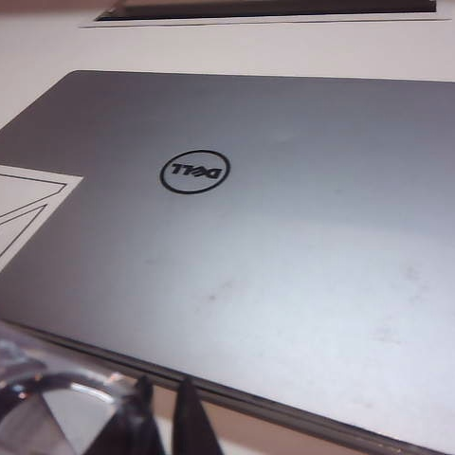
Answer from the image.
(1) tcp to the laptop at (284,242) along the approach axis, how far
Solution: 10.0cm.
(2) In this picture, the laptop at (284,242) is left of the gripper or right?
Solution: Right.
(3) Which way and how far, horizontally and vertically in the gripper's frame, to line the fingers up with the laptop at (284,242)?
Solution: Right: 4.2cm, then down: 2.6cm.
